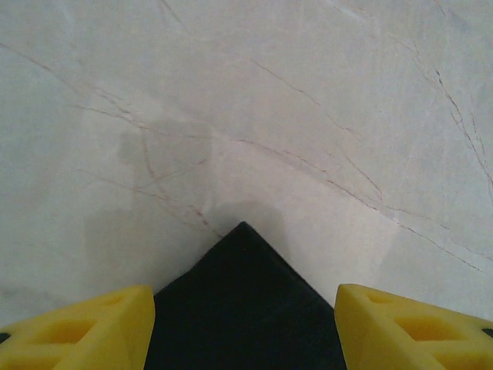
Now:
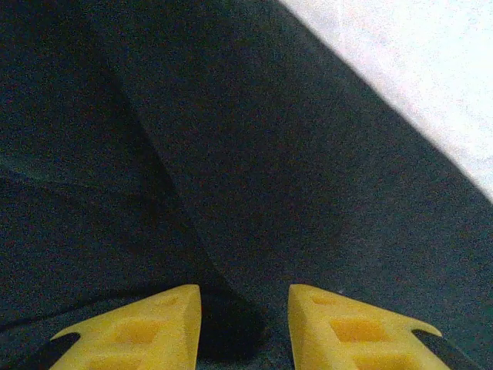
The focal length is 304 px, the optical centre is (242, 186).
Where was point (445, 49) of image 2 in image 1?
out of view
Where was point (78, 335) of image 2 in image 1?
on the gripper
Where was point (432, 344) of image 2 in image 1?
on the gripper
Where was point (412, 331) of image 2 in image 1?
on the gripper
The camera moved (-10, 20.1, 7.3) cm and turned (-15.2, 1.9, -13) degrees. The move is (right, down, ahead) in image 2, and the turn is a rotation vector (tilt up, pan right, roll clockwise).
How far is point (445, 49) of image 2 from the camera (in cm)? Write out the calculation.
In image 1: out of view, so can't triangulate
Depth by eye ≈ 11.3 cm
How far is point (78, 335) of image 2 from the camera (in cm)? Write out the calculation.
In image 1: it moves with the camera, so can't triangulate
Depth by eye ≈ 6.2 cm
